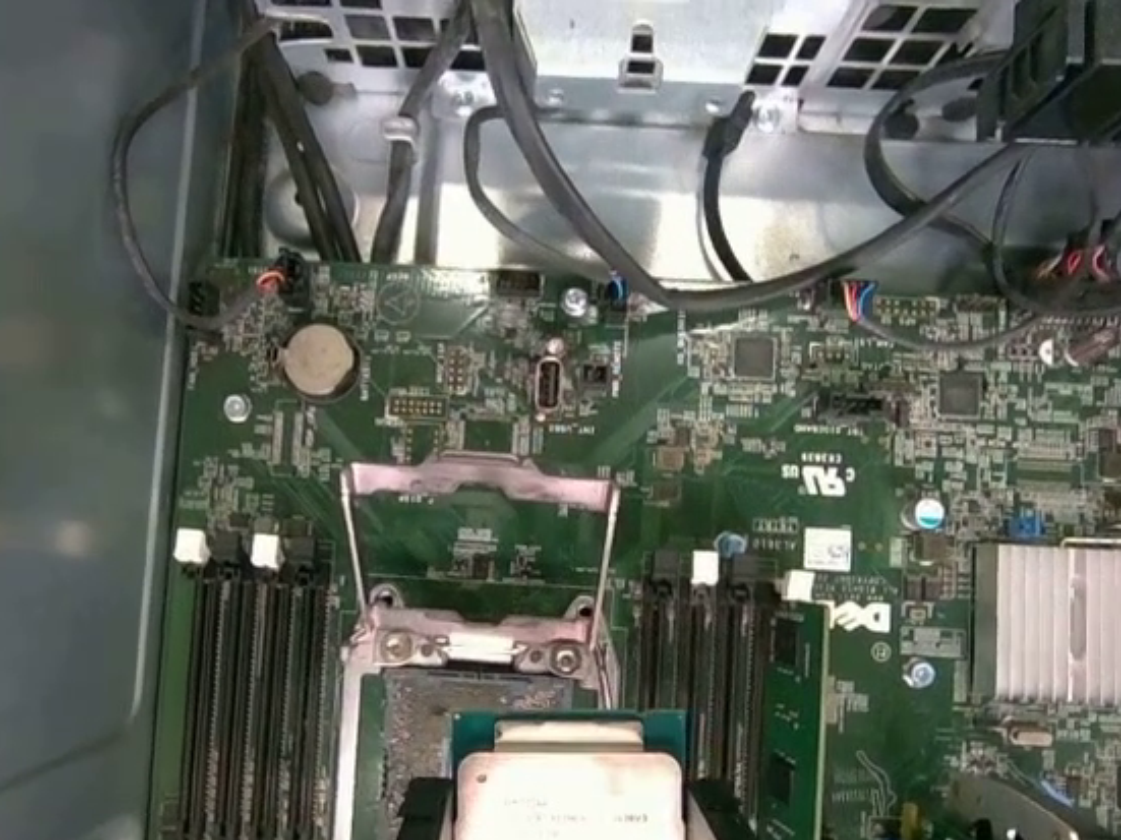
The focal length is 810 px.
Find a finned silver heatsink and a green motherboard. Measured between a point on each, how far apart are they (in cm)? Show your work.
Finned silver heatsink: pixel (1067, 619), depth ≈ 20.8 cm
Green motherboard: pixel (814, 478), depth ≈ 22.5 cm
Gap across the image ≈ 7.1 cm
Depth gap = 22.5 − 20.8 = 1.7 cm
Distance = √(gap across the image² + depth gap²) = √(7.1² + 1.7²) = 7.3 cm
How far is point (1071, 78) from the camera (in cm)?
16.0
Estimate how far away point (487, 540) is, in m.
0.226
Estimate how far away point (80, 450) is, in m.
0.186
